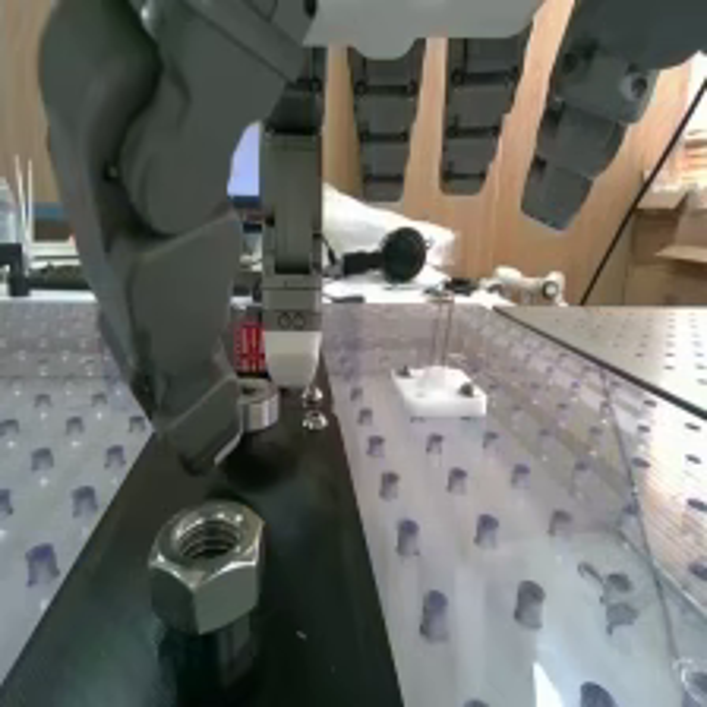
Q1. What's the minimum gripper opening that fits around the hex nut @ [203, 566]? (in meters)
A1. About 0.018 m.

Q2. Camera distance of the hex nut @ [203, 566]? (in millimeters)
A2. Estimated at 72 mm.

